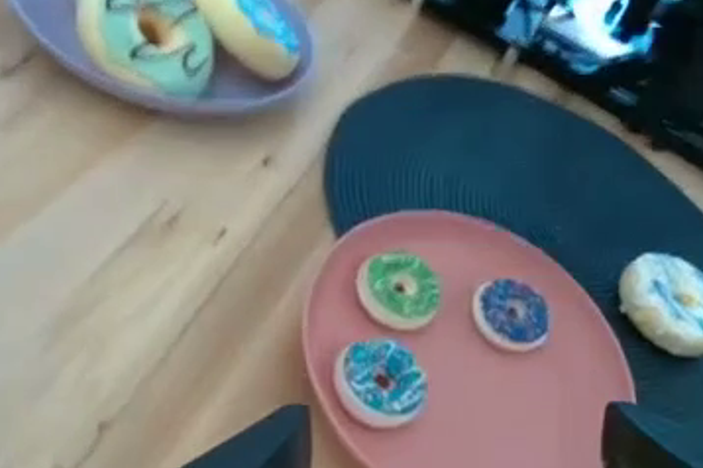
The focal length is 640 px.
How far must the jaws travel forward to reach the level of the pale green donut seen at [146, 34]?
Answer:
~320 millimetres
Please report the distance between the fingertips and the blue sprinkled donut seen at [507, 305].
Answer:
~287 millimetres
For the fingertips to meet the pink plate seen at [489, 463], what sideways, vertical and forward/back shift is required?
Answer:
33 millimetres to the right, 127 millimetres down, 193 millimetres forward
What's the vertical misalignment between the gripper heading and the pale green donut seen at [146, 34], seen in the wrist cam?
Answer:
90 millimetres up
For alignment with the pale green donut seen at [146, 34], is a left correction of the hand required?
Answer:
yep
